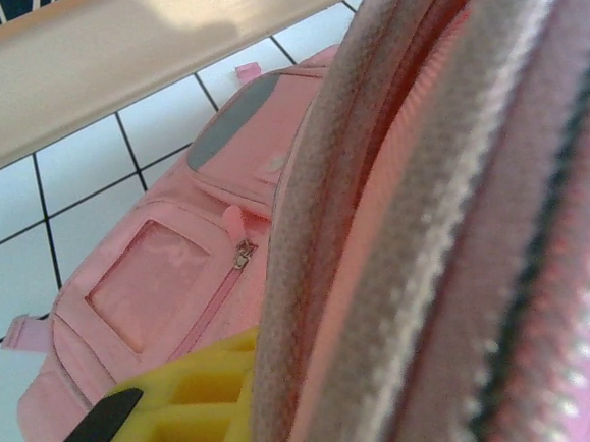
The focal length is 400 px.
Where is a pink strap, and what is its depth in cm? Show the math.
Location: (29, 333)
Edge pixels: (25, 350), (29, 316)
Span in the image = √((29 − 25)² + (350 − 316)²) = 34 px
Actual span ≈ 2.8 cm
Distance from the camera = focal length × actual span / span in the image = 400 × 2.8 / 34 = 32.9 cm
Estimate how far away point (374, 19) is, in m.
0.06
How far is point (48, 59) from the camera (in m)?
0.41
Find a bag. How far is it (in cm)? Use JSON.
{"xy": [436, 311], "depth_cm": 4.4}
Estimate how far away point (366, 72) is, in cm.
6.1
